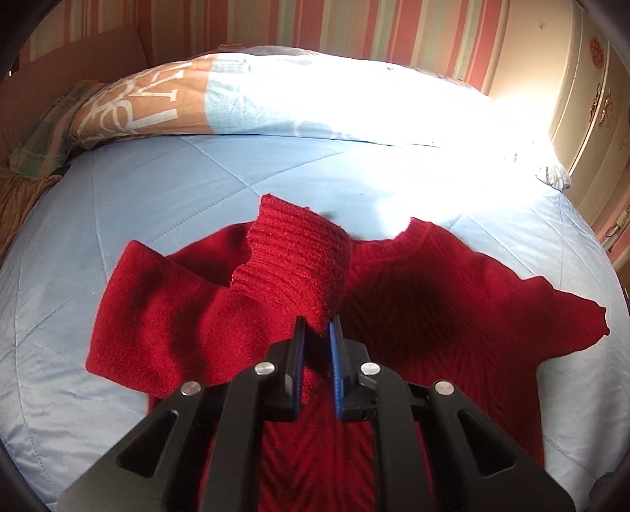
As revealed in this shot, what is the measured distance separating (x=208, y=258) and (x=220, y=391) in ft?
0.649

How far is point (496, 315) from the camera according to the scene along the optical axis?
22.3 cm

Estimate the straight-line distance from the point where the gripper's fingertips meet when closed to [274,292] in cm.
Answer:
2.9

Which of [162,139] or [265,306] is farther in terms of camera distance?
[162,139]

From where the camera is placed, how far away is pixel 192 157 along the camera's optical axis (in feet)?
1.298

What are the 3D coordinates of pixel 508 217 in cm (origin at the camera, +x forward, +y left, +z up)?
(36.1, -38.0, 8.1)

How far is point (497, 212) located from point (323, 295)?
17.31 inches

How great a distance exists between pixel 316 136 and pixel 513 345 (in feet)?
1.619

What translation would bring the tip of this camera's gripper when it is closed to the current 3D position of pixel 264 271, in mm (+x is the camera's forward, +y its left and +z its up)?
(10, 30, 27)

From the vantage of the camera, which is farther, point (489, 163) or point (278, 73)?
point (489, 163)

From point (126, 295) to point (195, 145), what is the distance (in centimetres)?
41.8

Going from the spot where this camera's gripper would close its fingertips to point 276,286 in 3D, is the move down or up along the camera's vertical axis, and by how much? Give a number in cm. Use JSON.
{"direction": "up", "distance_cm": 1.9}

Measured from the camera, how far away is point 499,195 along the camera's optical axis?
400 mm

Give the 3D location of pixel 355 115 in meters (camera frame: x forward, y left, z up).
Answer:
(0.432, -0.082, 0.296)

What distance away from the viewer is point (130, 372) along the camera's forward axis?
0.367 ft

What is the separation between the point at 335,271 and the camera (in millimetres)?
129

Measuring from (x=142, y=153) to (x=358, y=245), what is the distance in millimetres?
524

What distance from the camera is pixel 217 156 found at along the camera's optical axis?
0.396 meters

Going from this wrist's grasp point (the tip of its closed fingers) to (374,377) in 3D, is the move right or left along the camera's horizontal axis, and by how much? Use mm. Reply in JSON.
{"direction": "right", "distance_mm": 20}

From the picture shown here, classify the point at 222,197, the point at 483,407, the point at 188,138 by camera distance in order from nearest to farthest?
the point at 483,407 → the point at 222,197 → the point at 188,138

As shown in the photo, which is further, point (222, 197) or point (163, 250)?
point (222, 197)

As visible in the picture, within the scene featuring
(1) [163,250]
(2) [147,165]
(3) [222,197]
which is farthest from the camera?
(2) [147,165]

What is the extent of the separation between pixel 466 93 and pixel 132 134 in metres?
1.029

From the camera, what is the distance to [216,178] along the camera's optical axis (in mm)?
352

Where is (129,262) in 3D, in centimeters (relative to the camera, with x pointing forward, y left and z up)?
(14.5, 14.3, -0.3)

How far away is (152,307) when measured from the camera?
135 mm

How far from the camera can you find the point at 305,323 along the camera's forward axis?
113 mm
